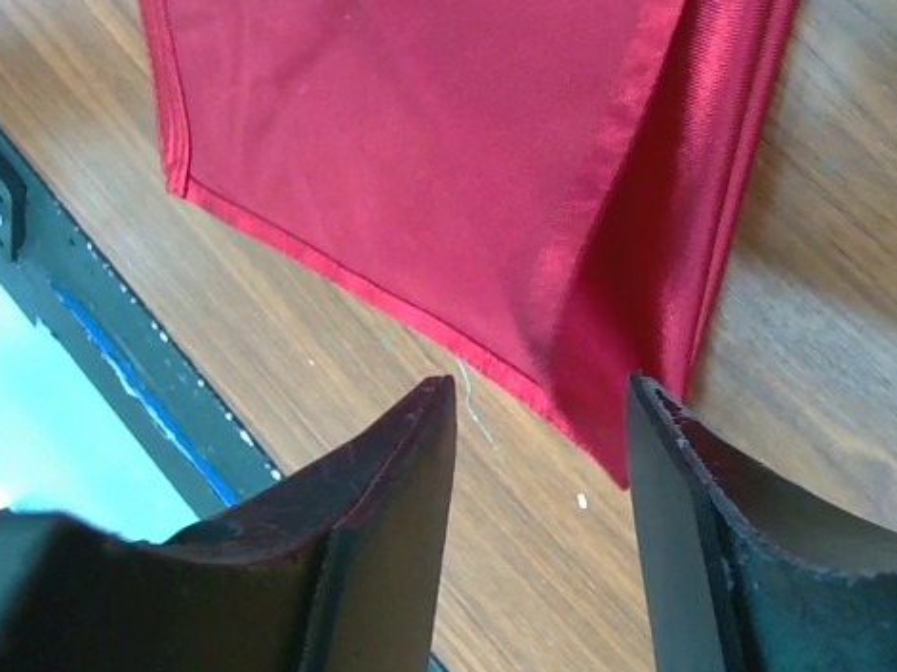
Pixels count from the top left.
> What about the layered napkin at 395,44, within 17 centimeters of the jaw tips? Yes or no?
yes
